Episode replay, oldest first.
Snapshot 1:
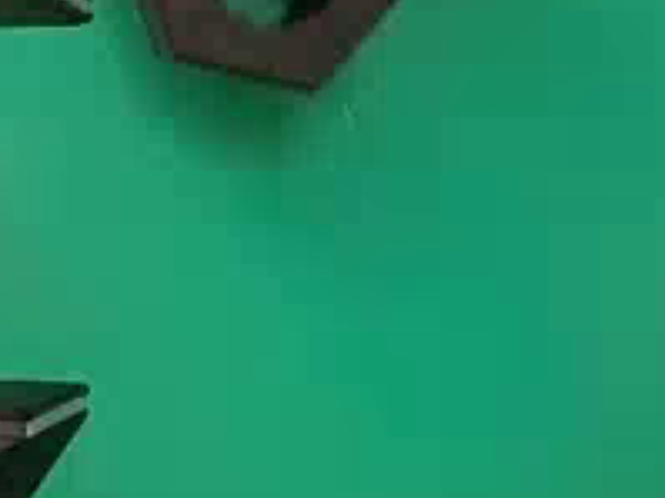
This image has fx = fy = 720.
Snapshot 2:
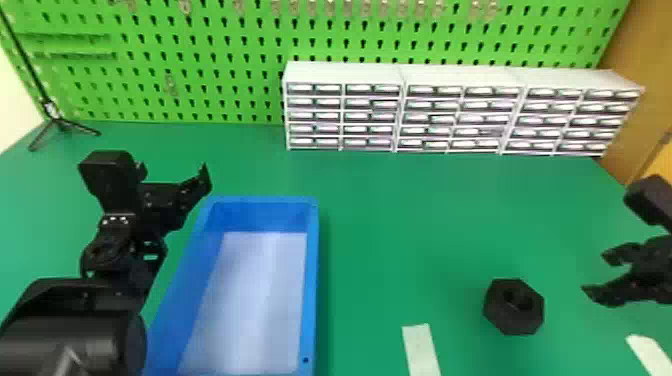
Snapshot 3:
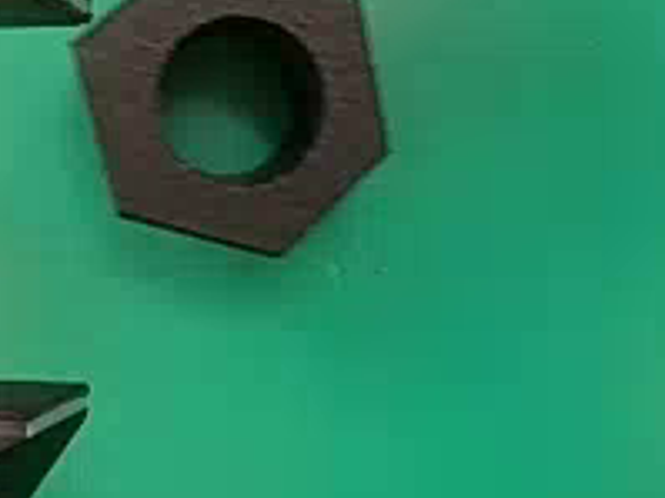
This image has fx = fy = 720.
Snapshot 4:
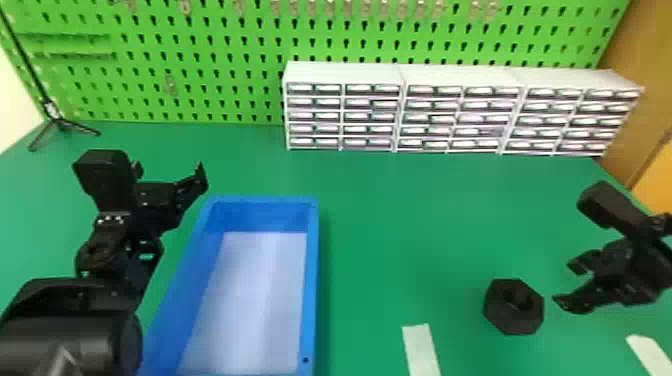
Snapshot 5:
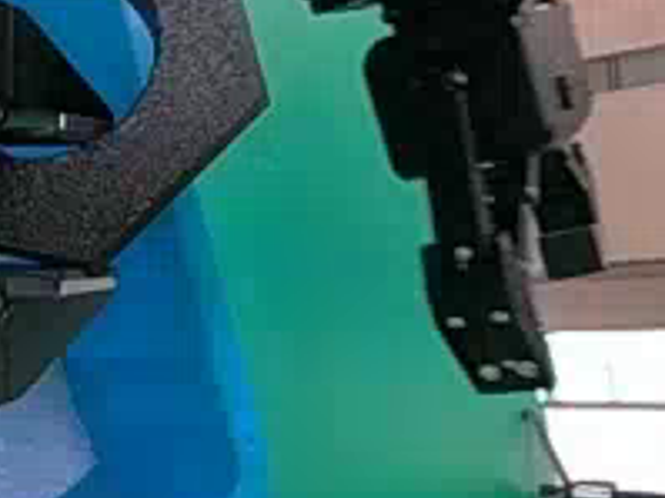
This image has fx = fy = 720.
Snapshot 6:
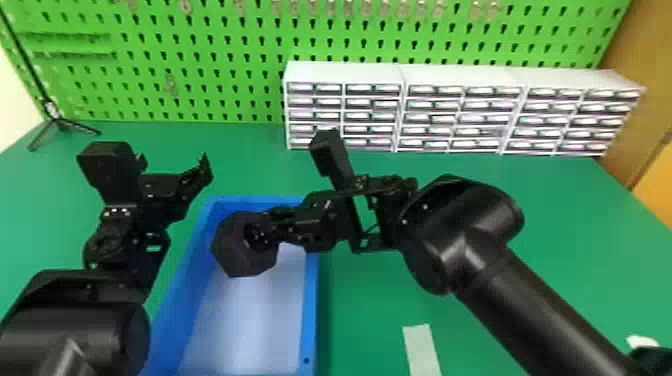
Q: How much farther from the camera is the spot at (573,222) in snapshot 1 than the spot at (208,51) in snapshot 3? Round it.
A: 11 centimeters
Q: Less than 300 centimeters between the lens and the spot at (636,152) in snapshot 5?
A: yes
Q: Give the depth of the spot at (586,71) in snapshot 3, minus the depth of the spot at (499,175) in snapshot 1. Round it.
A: -5 centimeters
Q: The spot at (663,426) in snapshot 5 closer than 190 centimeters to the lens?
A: yes
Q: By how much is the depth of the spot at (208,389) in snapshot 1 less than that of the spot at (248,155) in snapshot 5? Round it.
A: 21 centimeters
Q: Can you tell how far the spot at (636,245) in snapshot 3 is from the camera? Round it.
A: approximately 33 centimeters
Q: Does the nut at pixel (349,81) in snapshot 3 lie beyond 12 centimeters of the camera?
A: yes
